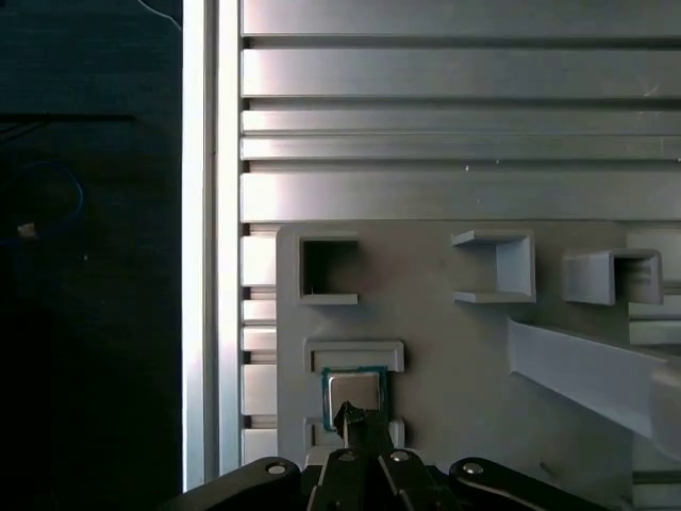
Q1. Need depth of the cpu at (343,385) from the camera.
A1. I'd estimate 24.0 centimeters.

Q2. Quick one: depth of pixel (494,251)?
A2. Pixel (494,251) sits about 25.9 centimeters away.

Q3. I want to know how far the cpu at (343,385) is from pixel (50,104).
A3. My estimate is 127.9 centimeters.

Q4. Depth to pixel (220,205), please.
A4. The depth is 26.4 centimeters.

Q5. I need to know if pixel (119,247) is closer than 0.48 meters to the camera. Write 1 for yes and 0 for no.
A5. 0

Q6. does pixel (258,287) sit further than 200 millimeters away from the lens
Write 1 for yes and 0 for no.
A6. 1

